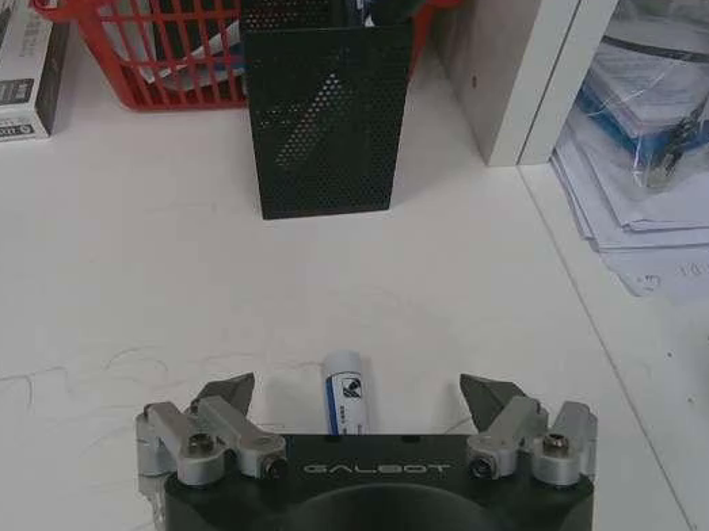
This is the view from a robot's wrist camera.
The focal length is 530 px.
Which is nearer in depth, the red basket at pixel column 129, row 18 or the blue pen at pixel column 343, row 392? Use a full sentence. Of the two, the red basket at pixel column 129, row 18 and the blue pen at pixel column 343, row 392, the one nearest the camera is the blue pen.
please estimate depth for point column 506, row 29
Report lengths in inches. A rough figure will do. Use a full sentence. From the lens, point column 506, row 29 is about 11 inches away.
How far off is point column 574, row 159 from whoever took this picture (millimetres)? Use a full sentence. The distance between the lens and point column 574, row 159 is 317 millimetres.
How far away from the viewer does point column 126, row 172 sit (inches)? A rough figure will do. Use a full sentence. Point column 126, row 172 has a depth from the camera of 12 inches.
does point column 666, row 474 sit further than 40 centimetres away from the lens No.
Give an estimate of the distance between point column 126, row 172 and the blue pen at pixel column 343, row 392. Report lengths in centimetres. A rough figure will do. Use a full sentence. Between point column 126, row 172 and the blue pen at pixel column 343, row 392, the distance is 19 centimetres.
